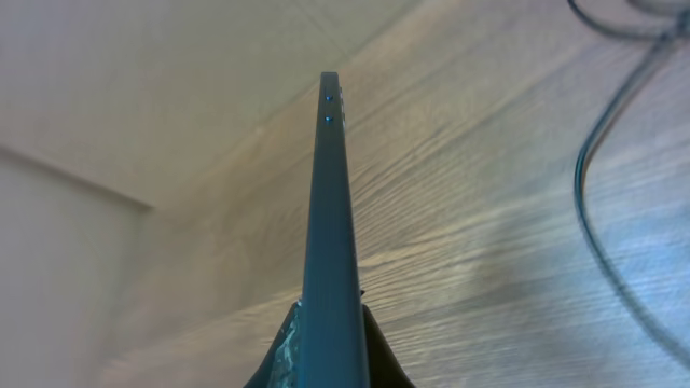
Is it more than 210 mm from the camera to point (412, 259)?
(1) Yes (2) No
(1) Yes
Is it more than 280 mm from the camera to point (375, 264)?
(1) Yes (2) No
(1) Yes
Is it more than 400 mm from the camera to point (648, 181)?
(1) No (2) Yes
(1) No
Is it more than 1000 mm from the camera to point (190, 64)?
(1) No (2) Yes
(1) No
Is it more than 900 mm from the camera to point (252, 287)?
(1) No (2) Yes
(1) No
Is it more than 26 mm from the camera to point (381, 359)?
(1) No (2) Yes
(2) Yes
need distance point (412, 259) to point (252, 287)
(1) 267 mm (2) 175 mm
(1) 267 mm
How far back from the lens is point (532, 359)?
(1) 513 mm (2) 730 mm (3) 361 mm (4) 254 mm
(4) 254 mm
